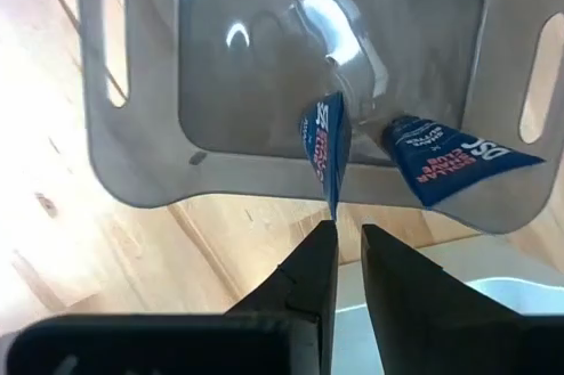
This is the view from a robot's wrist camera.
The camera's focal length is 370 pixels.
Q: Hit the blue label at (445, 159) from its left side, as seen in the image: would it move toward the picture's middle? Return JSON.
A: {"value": "no"}
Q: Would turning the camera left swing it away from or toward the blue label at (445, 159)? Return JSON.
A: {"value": "away from"}
